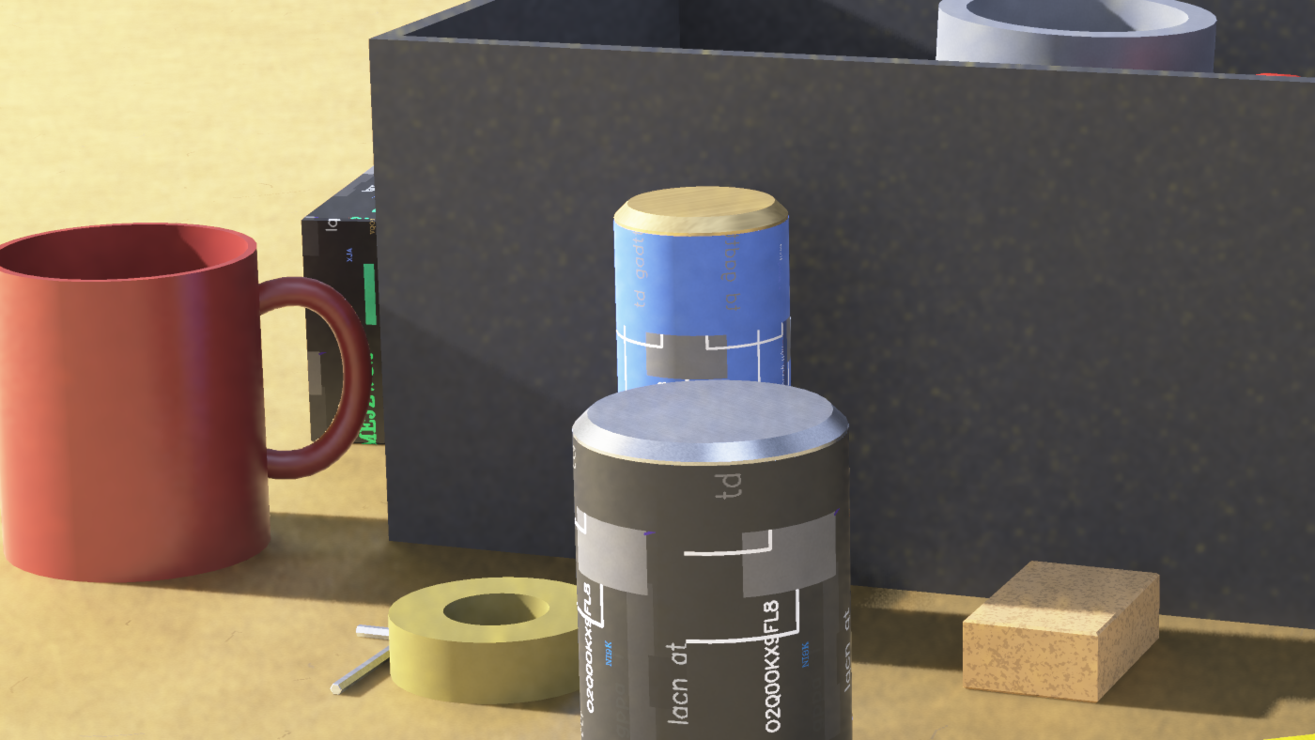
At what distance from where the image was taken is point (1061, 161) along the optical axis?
4.099 feet

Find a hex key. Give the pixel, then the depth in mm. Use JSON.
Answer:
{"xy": [366, 665], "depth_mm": 1231}

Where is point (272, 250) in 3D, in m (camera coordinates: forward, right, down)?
(1.810, -0.170, -0.053)

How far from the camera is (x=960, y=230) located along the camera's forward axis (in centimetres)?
126.7

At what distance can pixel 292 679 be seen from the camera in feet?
4.04

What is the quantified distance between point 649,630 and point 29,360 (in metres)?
0.32

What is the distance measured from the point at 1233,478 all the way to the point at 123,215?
30.38 inches

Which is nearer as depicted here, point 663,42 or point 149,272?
point 149,272

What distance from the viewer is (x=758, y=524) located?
3.500 feet

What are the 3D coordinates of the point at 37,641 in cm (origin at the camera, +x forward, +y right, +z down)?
(127.2, -19.3, 8.5)

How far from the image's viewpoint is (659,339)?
4.033ft

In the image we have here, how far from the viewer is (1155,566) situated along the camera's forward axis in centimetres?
126.9

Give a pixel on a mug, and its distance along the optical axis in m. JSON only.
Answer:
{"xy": [148, 400], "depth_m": 1.317}

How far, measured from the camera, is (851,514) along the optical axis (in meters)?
1.30

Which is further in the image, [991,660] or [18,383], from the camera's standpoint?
[18,383]

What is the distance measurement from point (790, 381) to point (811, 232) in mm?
58

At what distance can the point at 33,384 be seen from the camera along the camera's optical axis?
132.2cm

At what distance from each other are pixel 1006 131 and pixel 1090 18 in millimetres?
199

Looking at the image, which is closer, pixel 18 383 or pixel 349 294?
pixel 18 383
